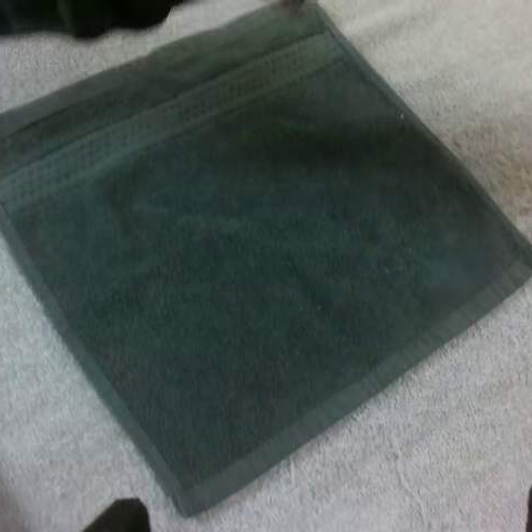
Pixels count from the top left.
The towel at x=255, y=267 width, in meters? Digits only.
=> 0.240
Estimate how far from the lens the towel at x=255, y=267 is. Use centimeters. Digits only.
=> 35.3
